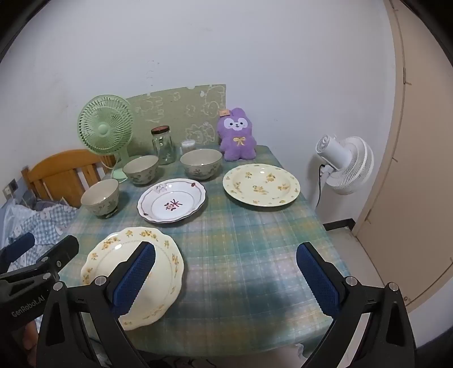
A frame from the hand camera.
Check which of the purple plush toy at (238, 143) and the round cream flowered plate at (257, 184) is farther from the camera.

My answer is the purple plush toy.

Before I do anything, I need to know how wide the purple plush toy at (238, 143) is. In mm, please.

Best guess: 122 mm.

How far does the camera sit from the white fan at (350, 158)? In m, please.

The depth is 0.616 m.

